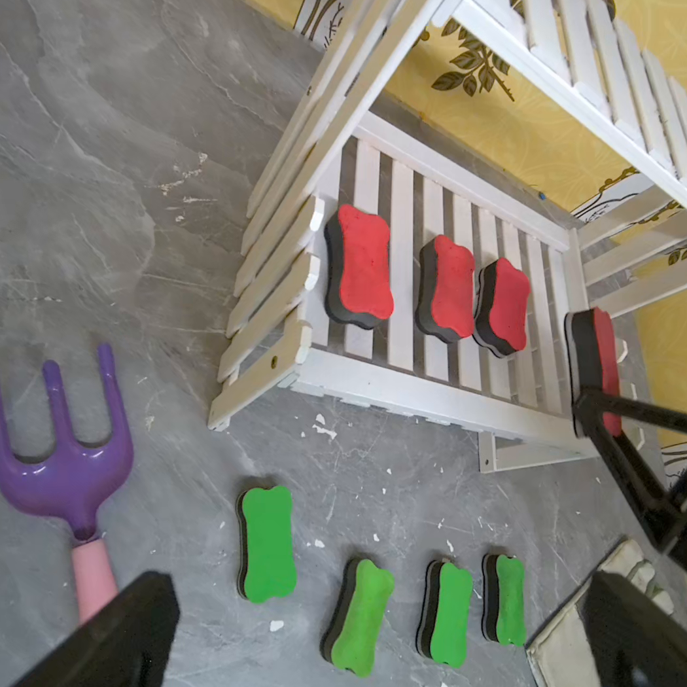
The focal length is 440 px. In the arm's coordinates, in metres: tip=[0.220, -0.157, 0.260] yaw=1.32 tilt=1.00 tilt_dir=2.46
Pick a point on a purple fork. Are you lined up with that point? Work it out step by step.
Purple fork: pixel (63, 485)
Going straight down, the gripper lands at: (165, 562)
Gap right in the image ≈ -0.068 m
Gap up in the image ≈ 0.041 m
Image right, in the arm's axes = (cos(yaw), sin(yaw)) = (cos(1.32), sin(1.32)) = (0.248, 0.969)
Image up, in the arm's axes = (-sin(yaw), cos(yaw)) = (-0.969, 0.248)
Move = gap right × image right + gap up × image up = -0.068 × (0.248, 0.969) + 0.041 × (-0.969, 0.248) = (-0.057, -0.056) m
Target = tip + move = (0.220, -0.157) + (-0.057, -0.056) = (0.163, -0.213) m
Length of the move = √((-0.057)² + (-0.056)²) = 0.080 m
Lined up (within 0.02 m)? 0.080 ≥ 0.02, so no
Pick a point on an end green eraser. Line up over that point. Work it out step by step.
End green eraser: pixel (504, 627)
Going straight down, the gripper lands at: (165, 562)
Gap right in the image ≈ 0.296 m
Gap up in the image ≈ -0.056 m
Image right, in the arm's axes = (cos(yaw), sin(yaw)) = (cos(1.32), sin(1.32)) = (0.248, 0.969)
Image up, in the arm's axes = (-sin(yaw), cos(yaw)) = (-0.969, 0.248)
Move = gap right × image right + gap up × image up = 0.296 × (0.248, 0.969) + (-0.056) × (-0.969, 0.248) = (0.128, 0.273) m
Target = tip + move = (0.220, -0.157) + (0.128, 0.273) = (0.348, 0.116) m
Length of the move = √(0.128² + 0.273²) = 0.302 m
Already lined up (within 0.02 m)? 0.302 ≥ 0.02, so no
